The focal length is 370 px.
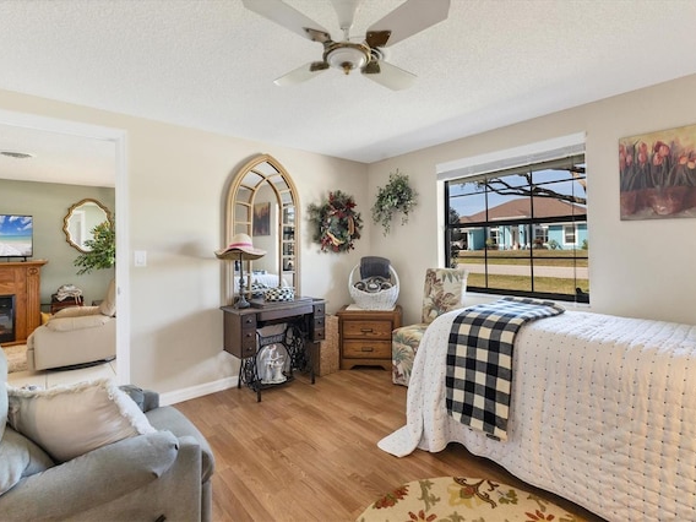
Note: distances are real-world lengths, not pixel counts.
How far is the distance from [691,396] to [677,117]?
75.1 inches

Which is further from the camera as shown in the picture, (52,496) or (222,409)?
(222,409)

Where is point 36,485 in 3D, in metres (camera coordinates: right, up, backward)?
(-0.86, -0.62, -1.05)

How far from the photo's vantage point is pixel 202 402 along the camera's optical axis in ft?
10.3

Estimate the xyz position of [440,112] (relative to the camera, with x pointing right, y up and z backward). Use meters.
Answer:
(0.73, 1.18, -2.89)

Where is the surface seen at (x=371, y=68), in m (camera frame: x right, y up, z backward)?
(0.12, 0.94, -1.78)

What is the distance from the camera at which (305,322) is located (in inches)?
143

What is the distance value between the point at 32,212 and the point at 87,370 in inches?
114

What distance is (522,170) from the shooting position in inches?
129

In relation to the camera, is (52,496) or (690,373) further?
(690,373)

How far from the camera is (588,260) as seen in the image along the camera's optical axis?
2772 mm

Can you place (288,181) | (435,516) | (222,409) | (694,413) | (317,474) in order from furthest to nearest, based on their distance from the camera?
(288,181) > (222,409) > (317,474) > (435,516) > (694,413)

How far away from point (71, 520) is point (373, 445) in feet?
5.39

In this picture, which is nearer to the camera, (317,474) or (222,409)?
(317,474)

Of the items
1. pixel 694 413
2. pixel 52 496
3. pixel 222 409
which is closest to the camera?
pixel 52 496

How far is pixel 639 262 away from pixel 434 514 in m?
2.15

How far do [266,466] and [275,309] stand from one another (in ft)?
4.37

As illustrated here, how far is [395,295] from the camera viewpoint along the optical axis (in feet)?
12.7

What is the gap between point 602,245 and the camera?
2.67 meters

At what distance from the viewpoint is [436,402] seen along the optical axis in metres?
2.20

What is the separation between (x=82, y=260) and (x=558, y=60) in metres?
6.47

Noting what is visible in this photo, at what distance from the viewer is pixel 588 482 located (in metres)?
1.64

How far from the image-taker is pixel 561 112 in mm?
2855
